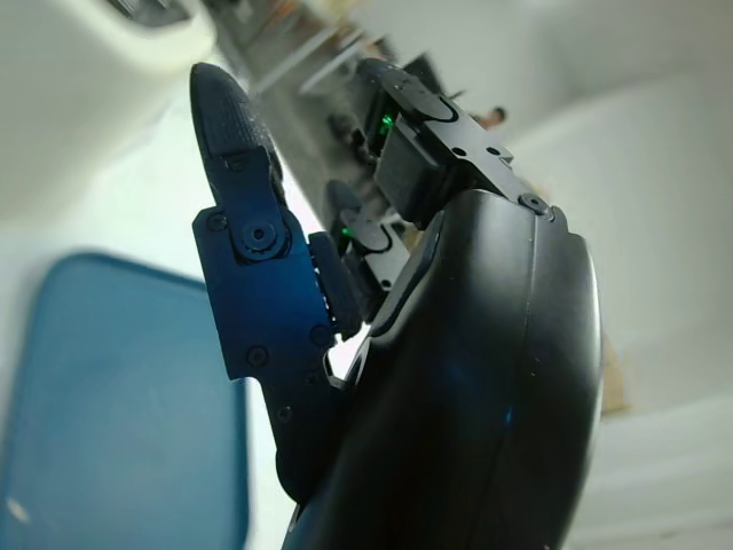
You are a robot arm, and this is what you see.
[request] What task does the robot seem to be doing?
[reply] Unclear; no task is evident.
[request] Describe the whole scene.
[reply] A black robotic hand with jointed fingers fills the middle of the view, with small green lights showing on it. A blue, rounded-corner object lies on a white surface at the lower left. The background is a blurry, tilted room with pale walls and some clutter.
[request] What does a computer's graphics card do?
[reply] It produces the images that are shown on the screen.
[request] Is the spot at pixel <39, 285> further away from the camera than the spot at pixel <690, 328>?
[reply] no
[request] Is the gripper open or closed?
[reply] It looks open.
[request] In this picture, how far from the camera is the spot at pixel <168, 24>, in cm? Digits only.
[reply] 19.3
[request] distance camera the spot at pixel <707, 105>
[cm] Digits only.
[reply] 292.0
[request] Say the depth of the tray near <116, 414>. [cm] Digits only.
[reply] 23.2
